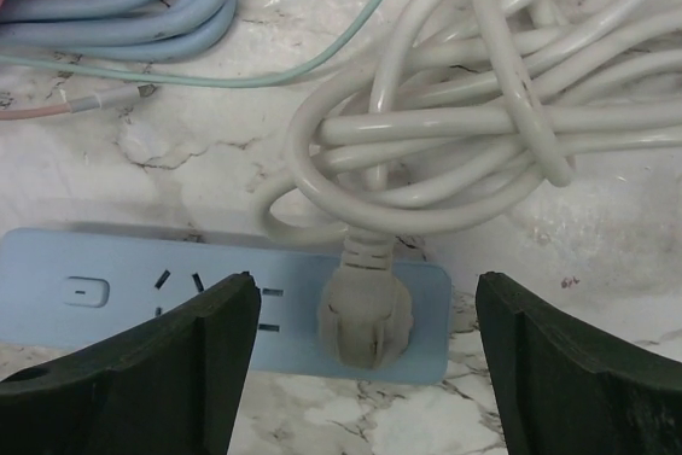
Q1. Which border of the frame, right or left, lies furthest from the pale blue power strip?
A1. right

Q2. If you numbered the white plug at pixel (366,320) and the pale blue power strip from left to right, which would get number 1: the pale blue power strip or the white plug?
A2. the pale blue power strip

